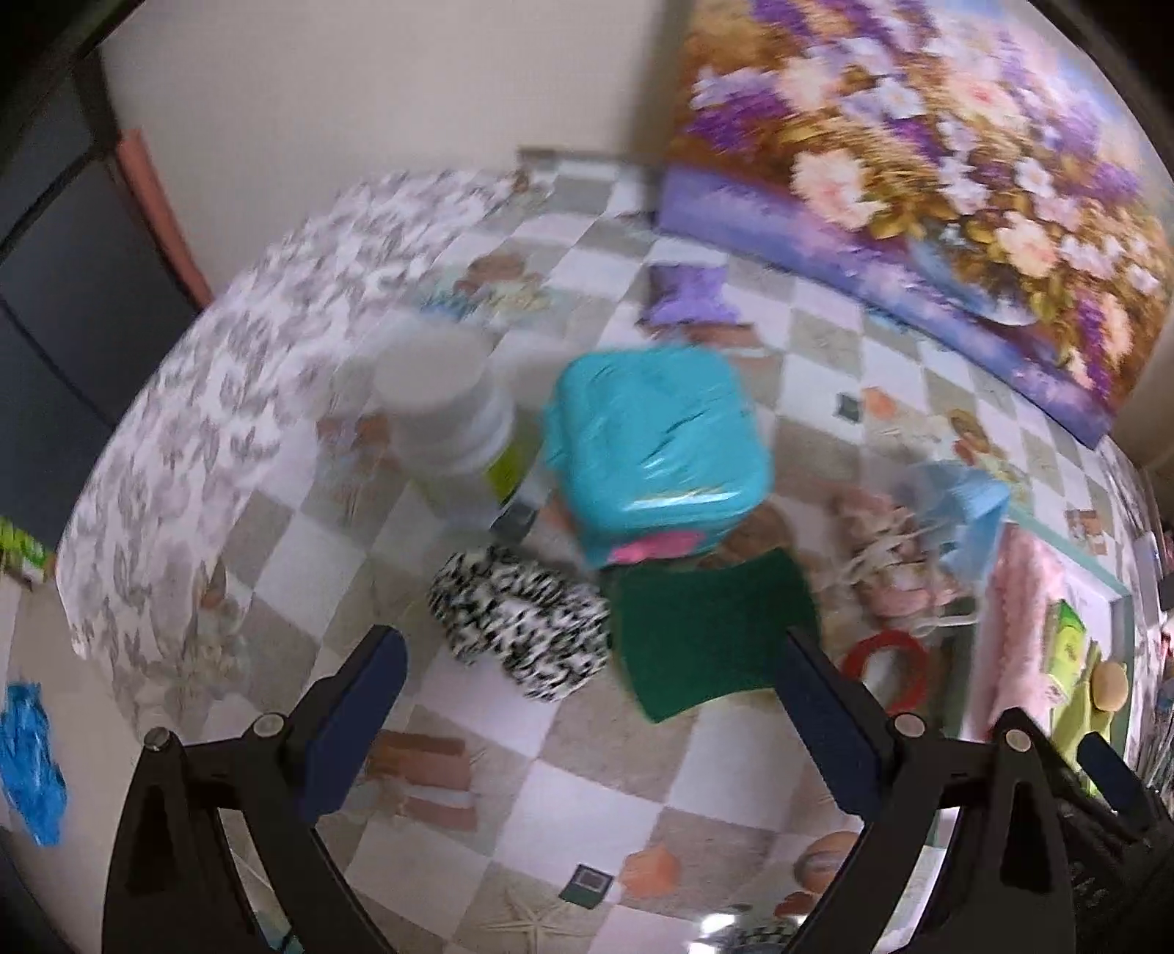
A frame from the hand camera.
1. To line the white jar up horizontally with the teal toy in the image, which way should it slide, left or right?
Right.
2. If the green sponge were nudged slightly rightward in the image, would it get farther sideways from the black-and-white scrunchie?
Yes.
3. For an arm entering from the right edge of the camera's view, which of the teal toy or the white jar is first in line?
The teal toy.
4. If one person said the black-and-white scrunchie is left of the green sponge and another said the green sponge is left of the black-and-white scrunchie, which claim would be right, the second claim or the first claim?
The first claim.
